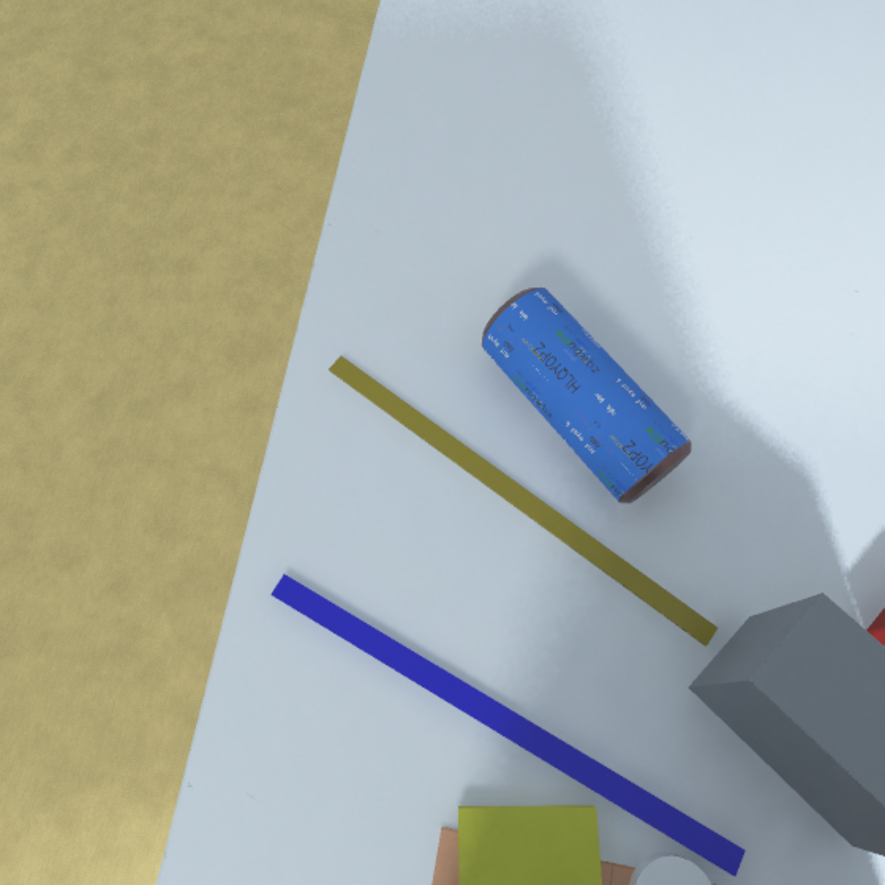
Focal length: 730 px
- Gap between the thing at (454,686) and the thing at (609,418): 13 cm
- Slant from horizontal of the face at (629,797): 0°
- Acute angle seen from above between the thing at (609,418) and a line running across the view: 53°
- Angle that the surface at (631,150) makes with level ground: 0°
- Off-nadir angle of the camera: 21°
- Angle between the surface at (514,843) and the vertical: 90°
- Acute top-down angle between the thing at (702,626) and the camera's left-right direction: 38°
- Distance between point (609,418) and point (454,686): 17 cm
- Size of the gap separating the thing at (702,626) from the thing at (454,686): 8 cm
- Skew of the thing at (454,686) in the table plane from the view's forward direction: 59°
